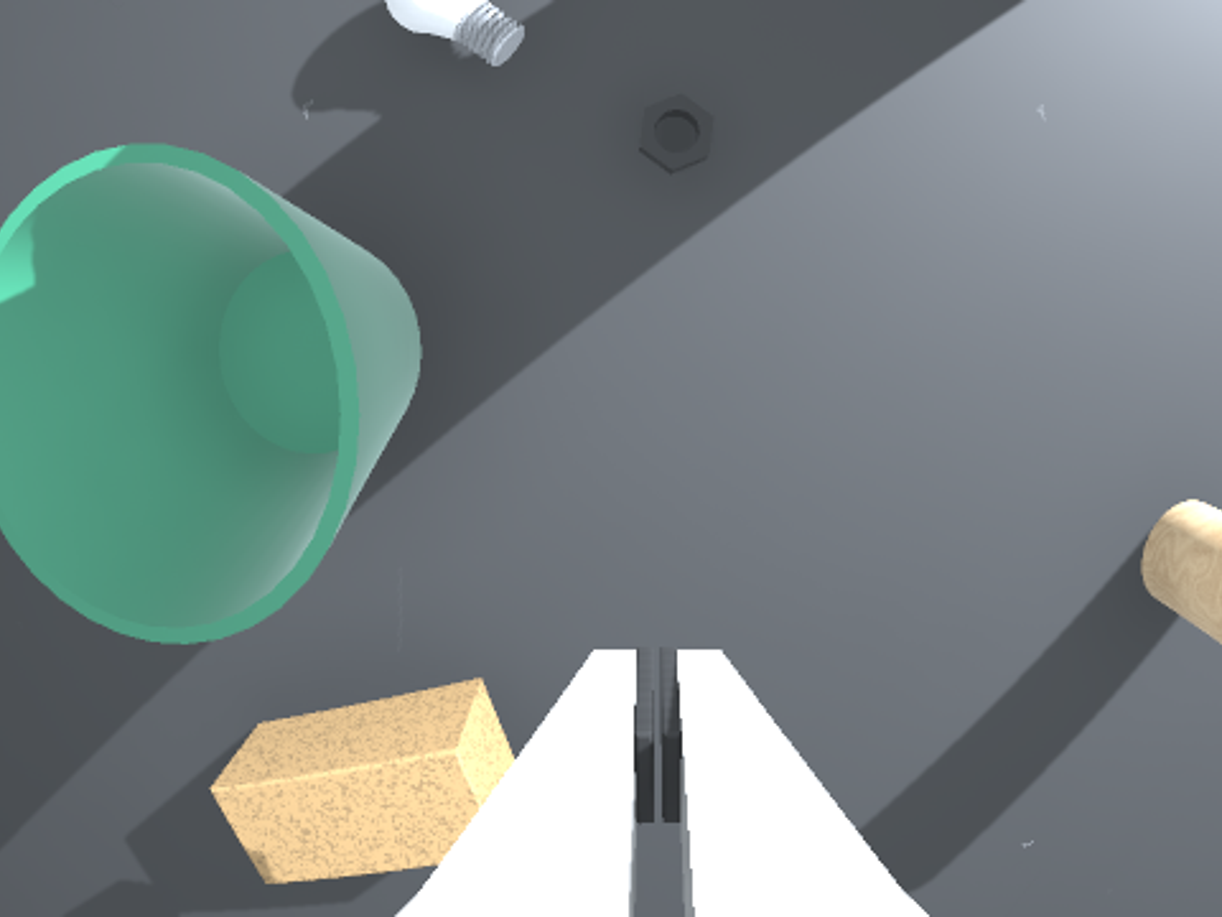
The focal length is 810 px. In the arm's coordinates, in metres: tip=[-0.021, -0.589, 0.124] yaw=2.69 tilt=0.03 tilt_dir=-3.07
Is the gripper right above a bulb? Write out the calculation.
Bulb: pixel (462, 24)
Where the gripper would land: (644, 504)
Offset right in the picture ≈ -0.040 m
Offset up in the picture ≈ 0.116 m
Picture right, in the arm's axes = (cos(yaw), sin(yaw)) = (cos(2.69), sin(2.69)) = (-0.900, 0.436)
Picture up, in the arm's axes = (-sin(yaw), cos(yaw)) = (-0.436, -0.900)
Move = offset right × picture right + offset up × picture up = -0.040 × (-0.900, 0.436) + 0.116 × (-0.436, -0.900) = (-0.015, -0.122) m
Goal = tip + move = (-0.021, -0.589) + (-0.015, -0.122) = (-0.036, -0.711) m
Length of the move = √((-0.015)² + (-0.122)²) = 0.123 m
Lined up (within 0.02 m)? 0.123 ≥ 0.02, so no
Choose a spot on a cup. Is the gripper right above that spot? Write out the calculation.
Cup: pixel (176, 388)
Where the gripper would land: (644, 504)
Offset right in the picture ≈ -0.111 m
Offset up in the picture ≈ 0.037 m
Picture right, in the arm's axes = (cos(yaw), sin(yaw)) = (cos(2.69), sin(2.69)) = (-0.900, 0.436)
Picture up, in the arm's axes = (-sin(yaw), cos(yaw)) = (-0.436, -0.900)
Move = offset right × picture right + offset up × picture up = -0.111 × (-0.900, 0.436) + 0.037 × (-0.436, -0.900) = (0.084, -0.082) m
Goal = tip + move = (-0.021, -0.589) + (0.084, -0.082) = (0.063, -0.671) m
Length of the move = √(0.084² + (-0.082)²) = 0.117 m
Lined up (within 0.02 m)? 0.117 ≥ 0.02, so no
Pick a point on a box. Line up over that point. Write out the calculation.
Box: pixel (365, 783)
Where the gripper would land: (644, 504)
Offset right in the picture ≈ -0.070 m
Offset up in the picture ≈ -0.060 m
Picture right, in the arm's axes = (cos(yaw), sin(yaw)) = (cos(2.69), sin(2.69)) = (-0.900, 0.436)
Picture up, in the arm's axes = (-sin(yaw), cos(yaw)) = (-0.436, -0.900)
Move = offset right × picture right + offset up × picture up = -0.070 × (-0.900, 0.436) + (-0.060) × (-0.436, -0.900) = (0.089, 0.023) m
Goal = tip + move = (-0.021, -0.589) + (0.089, 0.023) = (0.068, -0.566) m
Length of the move = √(0.089² + 0.023²) = 0.092 m
Lined up to begin with (within 0.02 m)? 0.092 ≥ 0.02, so no
